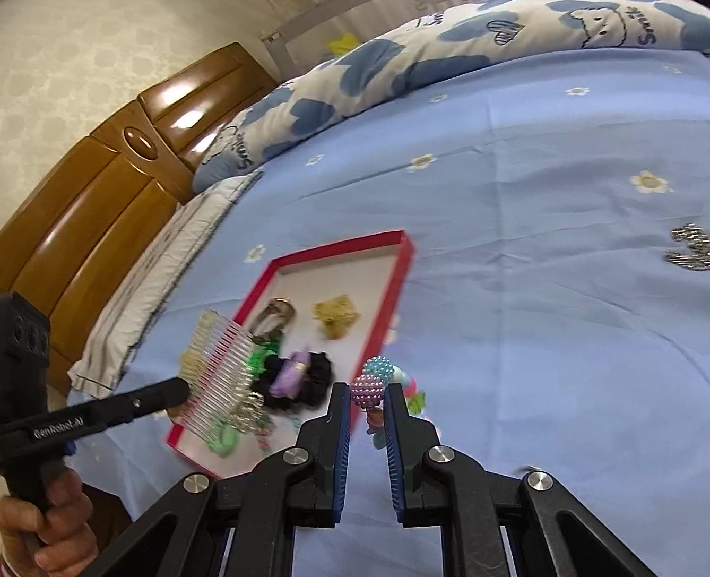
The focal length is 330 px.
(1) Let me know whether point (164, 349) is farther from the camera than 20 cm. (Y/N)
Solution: Y
